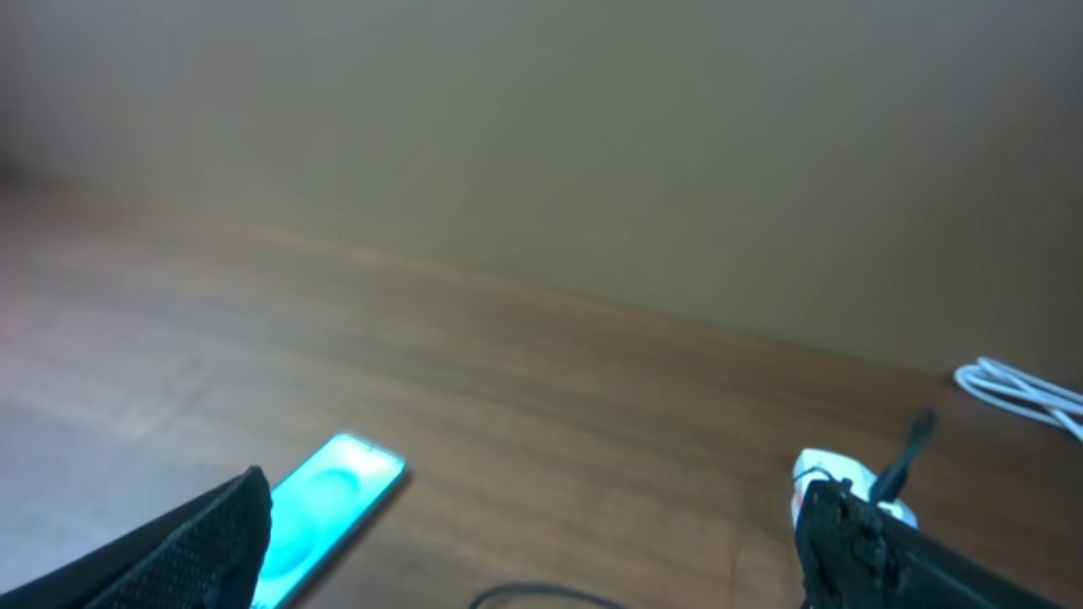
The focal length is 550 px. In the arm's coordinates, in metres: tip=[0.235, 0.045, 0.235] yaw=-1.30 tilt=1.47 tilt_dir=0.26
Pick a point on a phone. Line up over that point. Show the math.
Phone: pixel (329, 496)
Where the gripper would land: below the image
Gap right in the image ≈ -0.119 m
Gap up in the image ≈ 0.196 m
Image right, in the arm's axes = (cos(yaw), sin(yaw)) = (cos(-1.30), sin(-1.30)) = (0.267, -0.964)
Image up, in the arm's axes = (-sin(yaw), cos(yaw)) = (0.964, 0.267)
Move = gap right × image right + gap up × image up = -0.119 × (0.267, -0.964) + 0.196 × (0.964, 0.267) = (0.157, 0.167) m
Target = tip + move = (0.235, 0.045) + (0.157, 0.167) = (0.392, 0.212) m
Length of the move = √(0.157² + 0.167²) = 0.229 m
Lined up before the move (within 0.02 m)? 0.229 ≥ 0.02, so no
